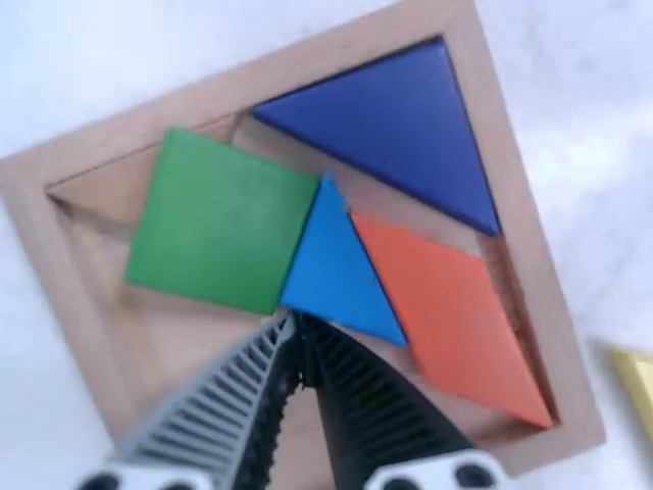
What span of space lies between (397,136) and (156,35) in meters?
0.07

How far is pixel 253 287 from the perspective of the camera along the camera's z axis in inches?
4.48

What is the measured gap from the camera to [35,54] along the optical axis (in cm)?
11.4

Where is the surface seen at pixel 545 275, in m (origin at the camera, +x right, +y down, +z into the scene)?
(0.055, 0.007, 0.116)

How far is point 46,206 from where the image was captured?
0.11 meters

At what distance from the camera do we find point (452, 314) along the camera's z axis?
0.379 ft

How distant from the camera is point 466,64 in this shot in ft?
0.36

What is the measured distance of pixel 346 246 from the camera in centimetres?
11.4

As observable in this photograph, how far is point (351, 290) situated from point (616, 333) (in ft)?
0.25

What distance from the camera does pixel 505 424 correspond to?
12.6 cm

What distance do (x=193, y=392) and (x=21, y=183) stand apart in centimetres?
6.6

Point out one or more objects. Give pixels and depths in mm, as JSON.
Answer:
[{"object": "square wooden tray", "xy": [525, 204], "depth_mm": 113}, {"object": "orange parallelogram", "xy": [454, 317], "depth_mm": 116}, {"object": "light blue triangle", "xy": [337, 270], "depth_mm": 114}, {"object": "green square", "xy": [219, 224], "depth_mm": 111}, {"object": "dark blue triangle", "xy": [393, 116], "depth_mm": 109}]

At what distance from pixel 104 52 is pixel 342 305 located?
86 mm

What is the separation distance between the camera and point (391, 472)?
7.5cm

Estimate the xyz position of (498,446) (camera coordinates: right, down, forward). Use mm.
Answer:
(45, 53, 122)
